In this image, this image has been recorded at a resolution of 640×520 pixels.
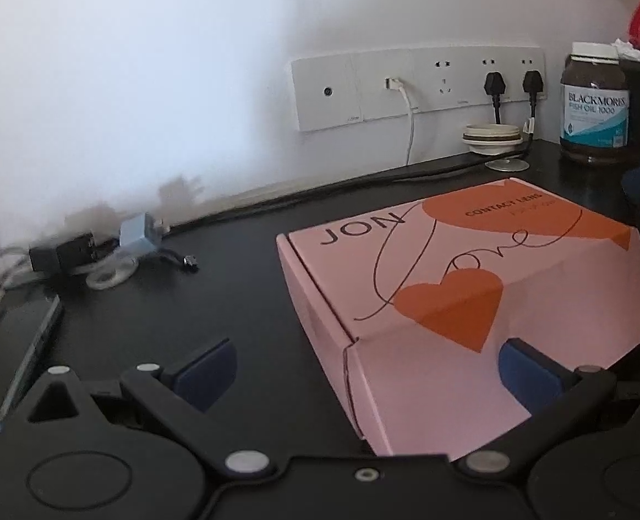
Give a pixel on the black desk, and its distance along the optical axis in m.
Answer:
(235, 271), 0.341 m

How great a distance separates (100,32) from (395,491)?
0.502 metres

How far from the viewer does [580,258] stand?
16.1 cm

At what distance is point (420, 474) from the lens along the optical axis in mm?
56

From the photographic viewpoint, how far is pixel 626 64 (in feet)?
1.373

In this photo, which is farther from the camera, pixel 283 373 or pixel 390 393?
pixel 283 373

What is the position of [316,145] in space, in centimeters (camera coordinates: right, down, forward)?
(-0.6, -14.3, 50.1)

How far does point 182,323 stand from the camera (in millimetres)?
281

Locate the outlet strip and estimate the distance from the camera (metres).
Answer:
(416, 87), 0.506 metres

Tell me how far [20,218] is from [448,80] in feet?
1.969

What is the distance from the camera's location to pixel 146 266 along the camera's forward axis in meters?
0.374

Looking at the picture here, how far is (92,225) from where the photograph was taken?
0.449m

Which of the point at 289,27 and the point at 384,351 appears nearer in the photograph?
the point at 384,351

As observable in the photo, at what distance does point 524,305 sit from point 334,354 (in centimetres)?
8.0

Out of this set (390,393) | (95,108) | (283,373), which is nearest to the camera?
(390,393)

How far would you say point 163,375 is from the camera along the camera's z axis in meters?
0.099

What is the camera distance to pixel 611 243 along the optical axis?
166 mm

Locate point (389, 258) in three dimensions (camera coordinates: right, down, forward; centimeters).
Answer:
(3.2, -0.1, 18.8)

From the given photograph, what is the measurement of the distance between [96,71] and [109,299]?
0.262m
